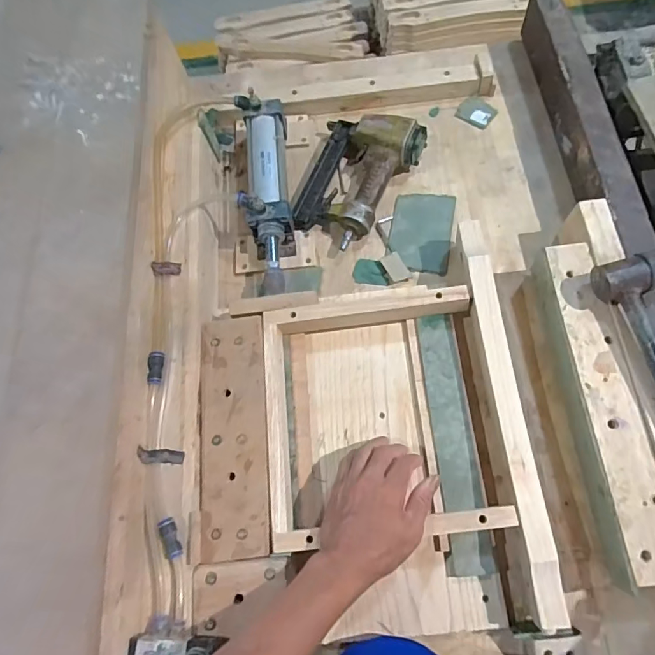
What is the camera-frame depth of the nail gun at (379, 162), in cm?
70.1
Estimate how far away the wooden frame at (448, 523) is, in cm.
56.7
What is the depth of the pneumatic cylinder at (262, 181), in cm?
67.6
